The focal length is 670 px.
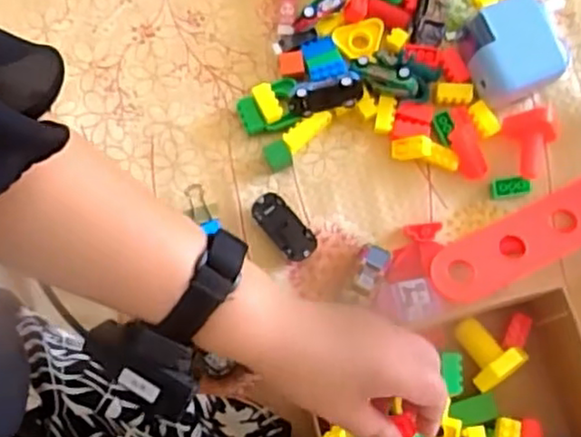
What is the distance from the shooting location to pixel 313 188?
0.607 m

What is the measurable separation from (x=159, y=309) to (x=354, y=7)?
0.367 meters

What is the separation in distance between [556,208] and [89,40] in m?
0.451

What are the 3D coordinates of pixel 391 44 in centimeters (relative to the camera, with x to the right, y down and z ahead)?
(9.2, -15.9, 62.1)

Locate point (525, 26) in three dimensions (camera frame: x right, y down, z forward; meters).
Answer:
(0.199, -0.162, 0.574)

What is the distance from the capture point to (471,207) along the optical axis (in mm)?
608

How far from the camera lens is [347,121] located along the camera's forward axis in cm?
62.0

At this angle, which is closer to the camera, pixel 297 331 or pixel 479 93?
pixel 297 331

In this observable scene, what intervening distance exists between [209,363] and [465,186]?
274mm

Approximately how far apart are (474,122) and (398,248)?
132 millimetres

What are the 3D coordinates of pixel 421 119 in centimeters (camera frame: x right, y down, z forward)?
(11.7, -8.9, 60.6)

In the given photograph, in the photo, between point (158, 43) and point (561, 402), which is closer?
point (561, 402)

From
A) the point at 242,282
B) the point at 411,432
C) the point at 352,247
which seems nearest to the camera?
the point at 242,282

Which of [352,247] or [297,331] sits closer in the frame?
[297,331]

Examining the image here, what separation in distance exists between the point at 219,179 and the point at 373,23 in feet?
0.664

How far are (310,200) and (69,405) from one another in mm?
271

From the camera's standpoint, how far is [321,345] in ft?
1.291

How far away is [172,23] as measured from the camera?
63.8cm

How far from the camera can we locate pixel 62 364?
0.465 m

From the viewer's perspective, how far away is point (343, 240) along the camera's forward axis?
1.970 ft

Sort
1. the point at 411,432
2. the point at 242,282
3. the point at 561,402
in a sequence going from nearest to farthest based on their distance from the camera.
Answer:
the point at 242,282 → the point at 411,432 → the point at 561,402

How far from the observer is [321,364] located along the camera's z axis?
396mm

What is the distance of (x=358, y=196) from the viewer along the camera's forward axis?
603 mm
